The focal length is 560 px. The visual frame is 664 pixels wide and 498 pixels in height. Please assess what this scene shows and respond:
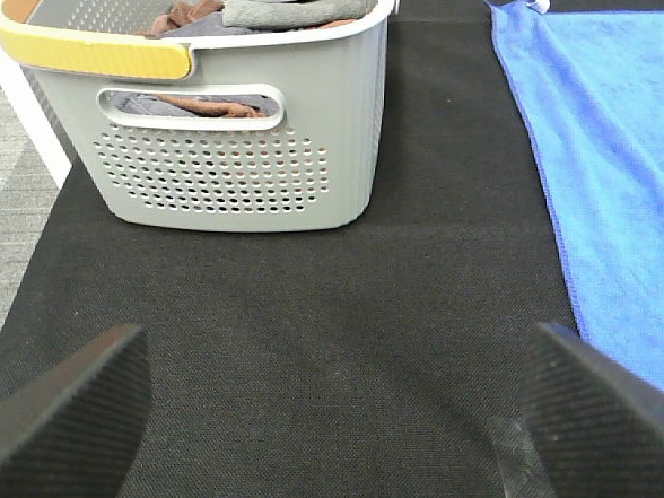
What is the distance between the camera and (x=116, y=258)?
1.516ft

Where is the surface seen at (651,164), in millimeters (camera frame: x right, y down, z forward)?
(282, -75, 491)

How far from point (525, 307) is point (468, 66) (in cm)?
31.5

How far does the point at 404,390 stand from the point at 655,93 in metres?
0.423

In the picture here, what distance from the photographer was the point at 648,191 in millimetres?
482

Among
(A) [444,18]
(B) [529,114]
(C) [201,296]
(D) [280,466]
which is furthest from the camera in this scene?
(A) [444,18]

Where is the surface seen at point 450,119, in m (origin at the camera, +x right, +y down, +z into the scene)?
(0.119, -0.131, 0.556)

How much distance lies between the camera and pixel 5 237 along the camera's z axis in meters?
1.365

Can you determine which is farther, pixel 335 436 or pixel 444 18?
pixel 444 18

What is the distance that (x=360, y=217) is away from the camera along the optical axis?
478 millimetres

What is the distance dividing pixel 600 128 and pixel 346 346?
1.108 feet

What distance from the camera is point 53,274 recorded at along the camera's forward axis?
454mm

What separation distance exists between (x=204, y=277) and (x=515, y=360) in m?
0.241

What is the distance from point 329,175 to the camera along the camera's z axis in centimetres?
41.1

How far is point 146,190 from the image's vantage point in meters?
0.430

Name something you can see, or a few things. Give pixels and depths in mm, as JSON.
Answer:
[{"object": "grey basket", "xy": [238, 164], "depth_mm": 402}]

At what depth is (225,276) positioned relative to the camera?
446 mm

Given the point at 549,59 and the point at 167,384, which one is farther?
the point at 549,59
